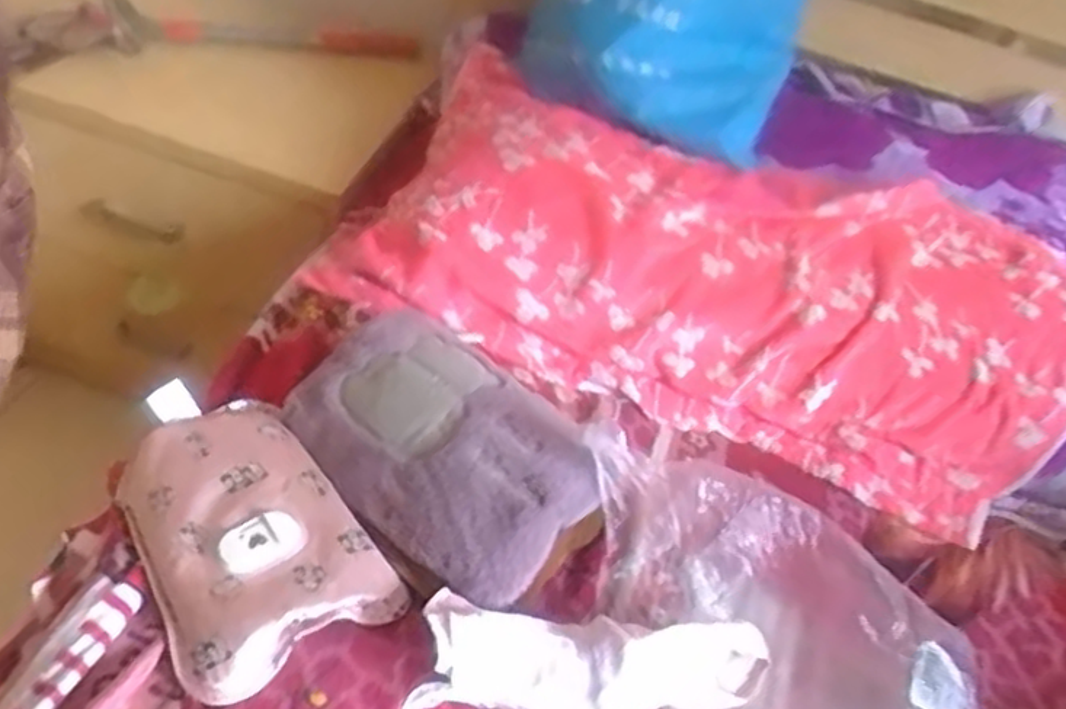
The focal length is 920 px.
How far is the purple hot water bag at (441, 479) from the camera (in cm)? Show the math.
Edges: (326, 356), (553, 547)
Physical size ~ 22.5 cm
Apparent size = sqrt((553 - 326)**2 + (547 - 356)**2) = 297 px
Depth = focal length * physical size / apparent size = 920 * 22.5 / 297 = 69.7 cm
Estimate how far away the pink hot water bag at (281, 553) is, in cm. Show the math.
Edges: (154, 429), (283, 666)
Physical size ~ 19.7 cm
Apparent size = sqrt((283 - 154)**2 + (666 - 429)**2) = 270 px
Depth = focal length * physical size / apparent size = 920 * 19.7 / 270 = 67.1 cm
